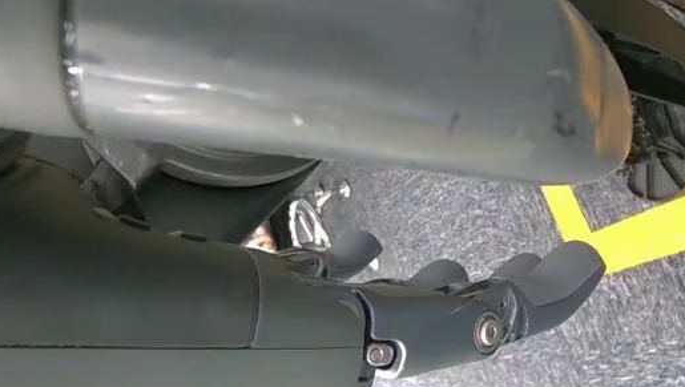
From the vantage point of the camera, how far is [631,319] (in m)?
0.81

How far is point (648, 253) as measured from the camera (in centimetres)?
75.5

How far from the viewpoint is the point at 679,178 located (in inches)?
25.99

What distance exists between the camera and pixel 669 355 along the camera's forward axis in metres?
0.76

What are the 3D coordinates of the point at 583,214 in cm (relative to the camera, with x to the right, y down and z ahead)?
(37.8, 3.4, 85.7)

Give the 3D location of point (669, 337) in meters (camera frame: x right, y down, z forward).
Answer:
(0.461, 0.204, 0.754)

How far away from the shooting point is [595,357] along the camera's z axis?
913mm

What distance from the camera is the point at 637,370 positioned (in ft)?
2.71

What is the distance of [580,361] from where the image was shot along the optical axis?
949mm

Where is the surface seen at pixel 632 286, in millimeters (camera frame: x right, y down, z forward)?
(429, 139, 799)

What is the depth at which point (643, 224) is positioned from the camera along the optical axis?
75.2 cm

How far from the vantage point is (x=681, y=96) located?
0.51m
